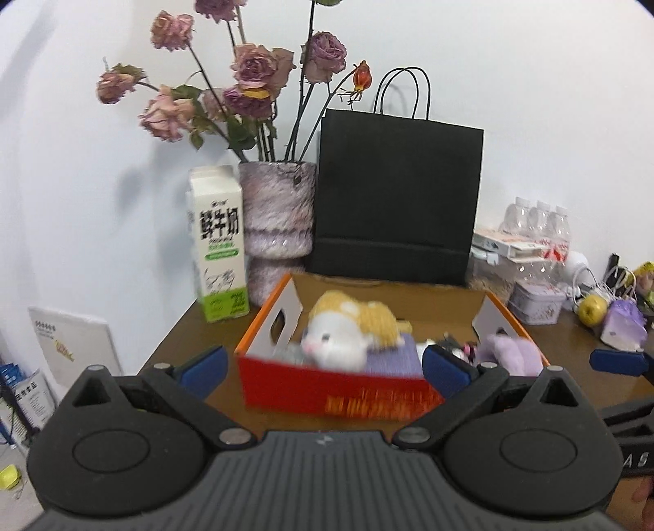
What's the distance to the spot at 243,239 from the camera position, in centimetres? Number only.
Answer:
43.8
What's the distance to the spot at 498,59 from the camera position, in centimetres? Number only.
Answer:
43.4
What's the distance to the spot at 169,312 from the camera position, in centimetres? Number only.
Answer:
64.3
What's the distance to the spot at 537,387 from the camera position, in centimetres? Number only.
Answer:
7.2
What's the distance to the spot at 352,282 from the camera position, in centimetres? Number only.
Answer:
46.7
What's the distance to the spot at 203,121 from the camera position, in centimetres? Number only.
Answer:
36.0
